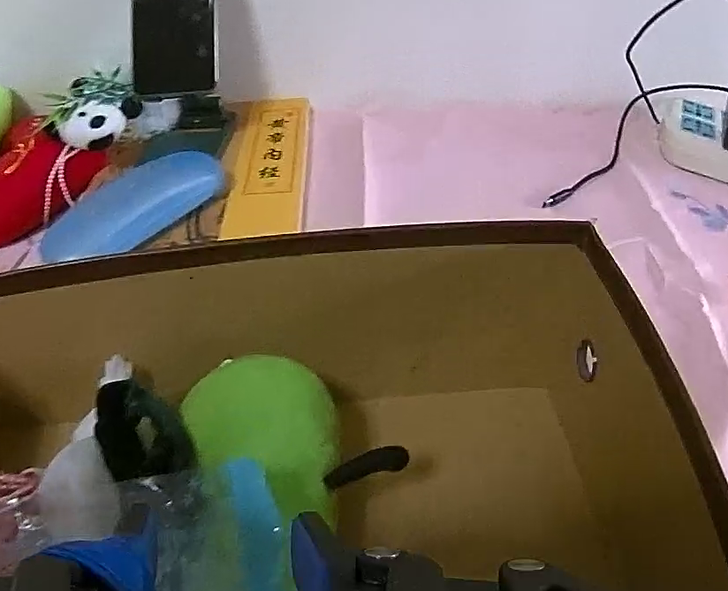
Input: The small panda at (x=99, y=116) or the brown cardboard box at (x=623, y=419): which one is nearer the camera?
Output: the brown cardboard box
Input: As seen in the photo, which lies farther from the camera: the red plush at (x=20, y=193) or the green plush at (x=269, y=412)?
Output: the red plush
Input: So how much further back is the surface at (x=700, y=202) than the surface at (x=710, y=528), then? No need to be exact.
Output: 320 mm
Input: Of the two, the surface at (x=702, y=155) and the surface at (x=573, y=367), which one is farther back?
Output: the surface at (x=702, y=155)
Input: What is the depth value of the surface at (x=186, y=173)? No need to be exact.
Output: 472 mm
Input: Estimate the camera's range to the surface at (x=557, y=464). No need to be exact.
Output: 331 mm
